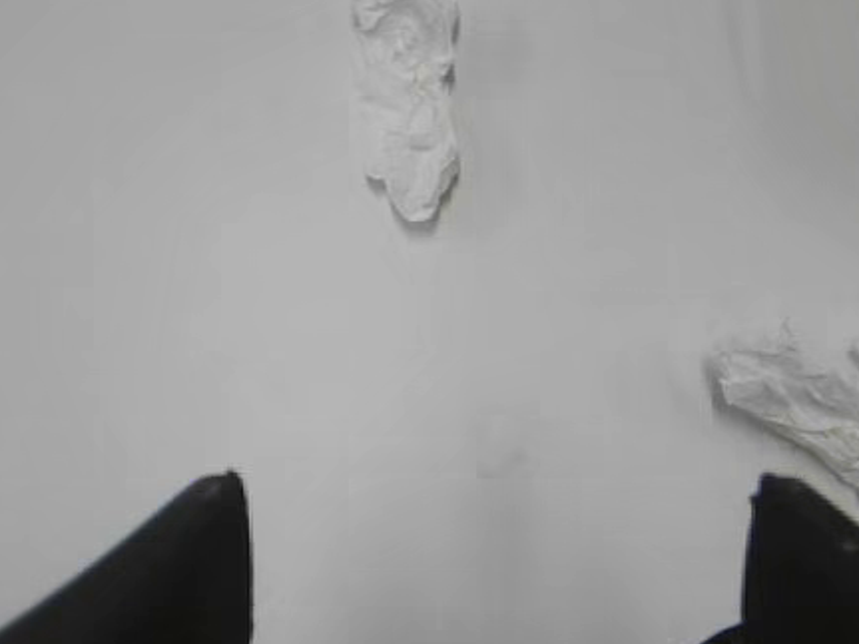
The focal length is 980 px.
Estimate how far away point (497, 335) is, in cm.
37.4
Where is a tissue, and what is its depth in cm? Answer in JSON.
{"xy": [403, 14], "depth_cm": 39.7}
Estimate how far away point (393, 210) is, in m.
0.392
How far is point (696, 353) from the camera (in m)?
0.388
